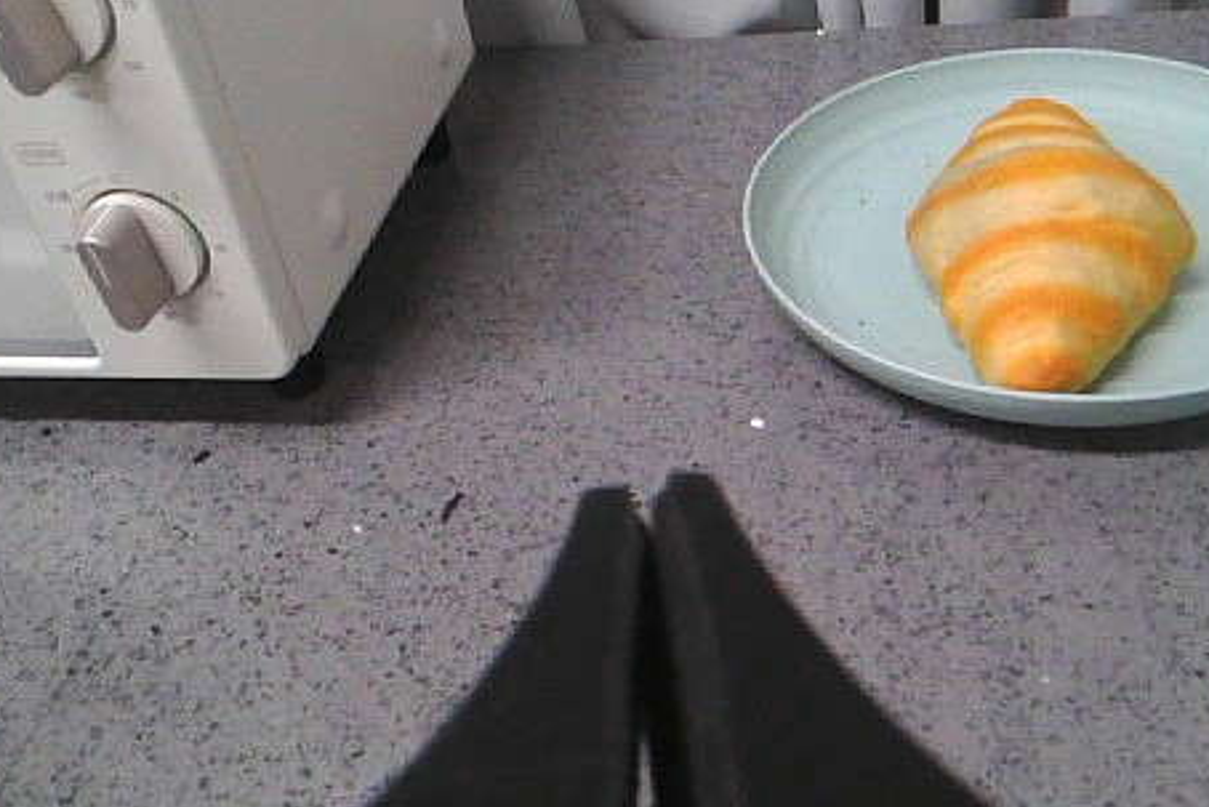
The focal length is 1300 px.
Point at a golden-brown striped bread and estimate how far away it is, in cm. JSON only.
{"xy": [1050, 241], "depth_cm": 37.9}
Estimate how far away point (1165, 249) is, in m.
0.389
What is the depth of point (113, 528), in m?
0.395
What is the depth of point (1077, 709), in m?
0.304
